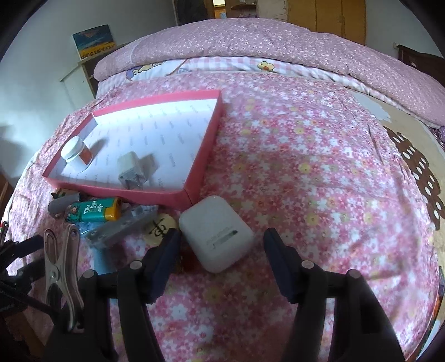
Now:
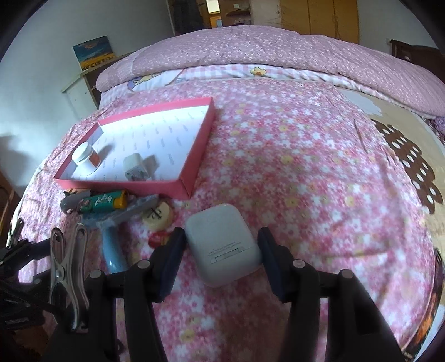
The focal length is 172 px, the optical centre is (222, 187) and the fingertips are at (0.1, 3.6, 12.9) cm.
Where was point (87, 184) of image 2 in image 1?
[76, 186]
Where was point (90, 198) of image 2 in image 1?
[78, 203]
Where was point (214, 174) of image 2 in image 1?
[223, 182]
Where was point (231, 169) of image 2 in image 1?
[243, 176]
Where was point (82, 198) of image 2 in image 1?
[70, 203]
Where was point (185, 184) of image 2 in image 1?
[190, 194]
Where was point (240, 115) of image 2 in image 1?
[250, 112]
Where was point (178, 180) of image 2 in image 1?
[183, 191]
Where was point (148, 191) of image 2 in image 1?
[145, 200]
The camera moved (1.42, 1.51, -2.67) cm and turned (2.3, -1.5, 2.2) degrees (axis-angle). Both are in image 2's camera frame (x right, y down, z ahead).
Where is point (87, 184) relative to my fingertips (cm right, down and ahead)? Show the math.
Same point in image 1: (76, 186)
Lens distortion: too large to triangulate
Depth ≈ 17.2 cm
Right of the camera ≈ -17.6 cm
Down from the camera ≈ -0.4 cm
From the fingertips = (right, down, depth) - fingertips = (-17.6, -0.4, 17.2) - (0.1, 3.6, 12.9) = (-17.7, -4.0, 4.3) cm
Between the fingers? no
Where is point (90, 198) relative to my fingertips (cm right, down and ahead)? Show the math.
Same point in image 1: (78, 203)
Lens distortion: too large to triangulate
Depth ≈ 15.8 cm
Right of the camera ≈ -15.7 cm
Down from the camera ≈ 1.3 cm
From the fingertips = (right, down, depth) - fingertips = (-15.7, 1.3, 15.8) - (0.1, 3.6, 12.9) = (-15.8, -2.3, 2.9) cm
Between the fingers? no
